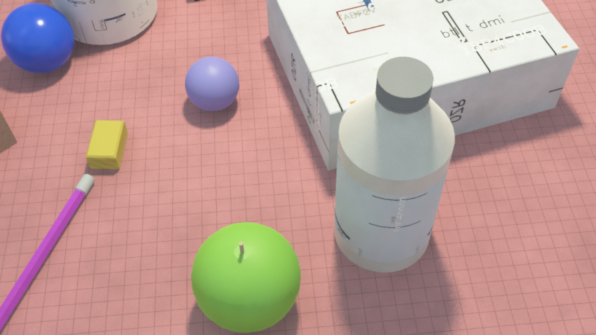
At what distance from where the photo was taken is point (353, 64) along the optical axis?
1.678 ft

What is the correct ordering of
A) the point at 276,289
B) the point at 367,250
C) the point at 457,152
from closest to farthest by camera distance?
the point at 276,289, the point at 367,250, the point at 457,152

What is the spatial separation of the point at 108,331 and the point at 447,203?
0.252 meters

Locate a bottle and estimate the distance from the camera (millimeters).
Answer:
(391, 168), 397 millimeters

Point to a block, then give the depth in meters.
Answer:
[106,144], 0.536 meters

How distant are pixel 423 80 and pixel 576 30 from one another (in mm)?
311

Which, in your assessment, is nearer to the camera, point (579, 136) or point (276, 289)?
point (276, 289)

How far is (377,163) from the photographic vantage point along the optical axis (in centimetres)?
39.9

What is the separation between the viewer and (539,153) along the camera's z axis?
546 millimetres

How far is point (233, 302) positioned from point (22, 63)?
289 mm

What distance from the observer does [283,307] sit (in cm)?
43.3

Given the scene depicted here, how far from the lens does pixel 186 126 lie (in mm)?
567

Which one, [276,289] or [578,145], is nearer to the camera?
[276,289]

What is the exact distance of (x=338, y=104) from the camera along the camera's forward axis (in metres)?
0.490

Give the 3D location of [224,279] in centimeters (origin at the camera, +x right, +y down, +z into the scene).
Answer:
(-4.3, 6.6, 42.1)

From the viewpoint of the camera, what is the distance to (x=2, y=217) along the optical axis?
0.520 meters

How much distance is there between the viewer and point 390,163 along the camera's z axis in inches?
15.61

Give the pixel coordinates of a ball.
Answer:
(37,38)

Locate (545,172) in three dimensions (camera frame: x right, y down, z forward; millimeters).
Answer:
(186, 4, 535)

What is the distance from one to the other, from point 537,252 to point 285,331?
18.3cm
